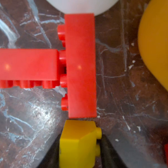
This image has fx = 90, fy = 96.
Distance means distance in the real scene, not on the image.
[request] Can you estimate how far pixel <103, 23> is from pixel <46, 94>?
[reply] approximately 85 mm
[request] Estimate the camera's range to the yellow brick at <77, 138>.
[reply] approximately 68 mm
[request] Can you tell if pixel <103, 23> is more than 50 mm away from the camera? Yes or no?
[reply] yes
[request] Find the distance between pixel <68, 68> and the camera.
[reply] approximately 61 mm
